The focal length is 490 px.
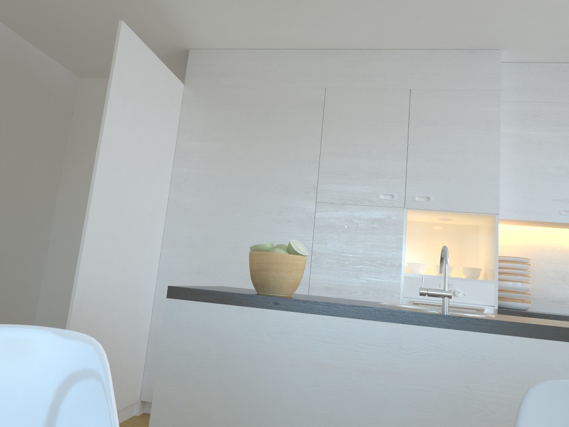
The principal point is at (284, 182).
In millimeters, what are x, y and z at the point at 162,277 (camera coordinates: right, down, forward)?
(-873, 678, 3522)

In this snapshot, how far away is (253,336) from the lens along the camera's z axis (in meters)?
1.54

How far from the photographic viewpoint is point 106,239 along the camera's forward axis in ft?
9.37

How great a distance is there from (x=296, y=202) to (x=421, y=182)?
86cm

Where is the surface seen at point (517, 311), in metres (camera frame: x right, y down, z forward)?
(1.44, 0.80, 3.05)

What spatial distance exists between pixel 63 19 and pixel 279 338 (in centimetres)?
310

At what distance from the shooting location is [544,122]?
345cm

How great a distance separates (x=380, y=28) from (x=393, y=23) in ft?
0.32

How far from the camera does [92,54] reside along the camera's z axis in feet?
13.6

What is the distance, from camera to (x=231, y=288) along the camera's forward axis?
6.63ft

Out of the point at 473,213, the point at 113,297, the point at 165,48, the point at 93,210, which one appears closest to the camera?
the point at 93,210

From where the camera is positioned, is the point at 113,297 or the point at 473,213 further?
the point at 473,213

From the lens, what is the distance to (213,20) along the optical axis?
11.2 feet

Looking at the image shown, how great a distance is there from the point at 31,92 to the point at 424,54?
3163 millimetres

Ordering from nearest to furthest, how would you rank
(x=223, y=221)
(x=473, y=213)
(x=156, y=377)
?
(x=156, y=377) → (x=473, y=213) → (x=223, y=221)

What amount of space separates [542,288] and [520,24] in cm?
188

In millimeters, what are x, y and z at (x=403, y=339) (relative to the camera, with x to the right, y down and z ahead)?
(354, 466, 1461)

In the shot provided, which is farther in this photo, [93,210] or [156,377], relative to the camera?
[93,210]

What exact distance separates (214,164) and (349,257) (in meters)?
1.19

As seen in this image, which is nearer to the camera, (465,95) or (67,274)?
(465,95)

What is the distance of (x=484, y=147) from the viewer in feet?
10.8

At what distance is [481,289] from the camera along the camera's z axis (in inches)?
123

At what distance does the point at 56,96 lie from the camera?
14.5 ft
